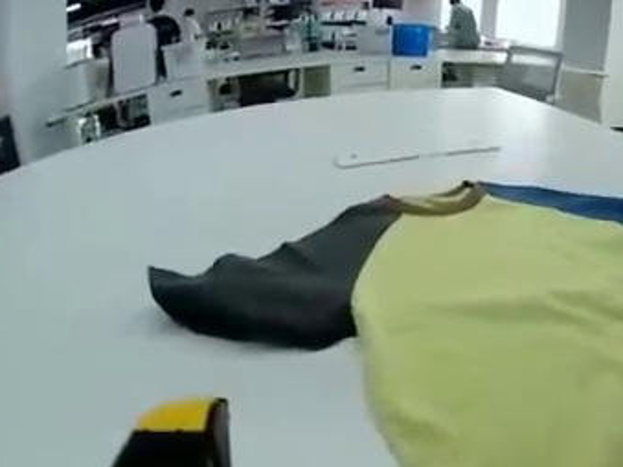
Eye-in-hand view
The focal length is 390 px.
Measured from the camera, the thin pale flat sheet seen at [419, 153] sits behind pixel [269, 210] by 0.4ft.
Looking at pixel [454, 74] and pixel [340, 61], the one further back is pixel [454, 74].
From the lens, pixel [350, 328] is about 0.9ft away.
Of pixel [533, 65] and pixel [346, 217], the one in front from the camera's view is pixel [346, 217].
Looking through the camera, pixel [256, 63] is about 8.8ft away.
In the real scene, pixel [340, 61] and the thin pale flat sheet seen at [419, 153] are separated by 6.6ft, point to point.
